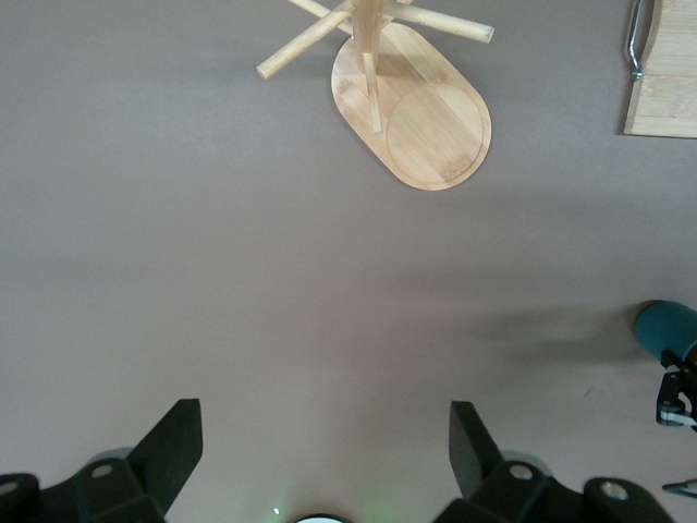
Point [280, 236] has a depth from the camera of 56.6 cm.
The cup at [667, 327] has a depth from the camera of 51.9 cm.
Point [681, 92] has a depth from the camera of 49.0 cm.
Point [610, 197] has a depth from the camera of 54.0 cm.
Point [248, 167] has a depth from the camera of 54.3 cm.
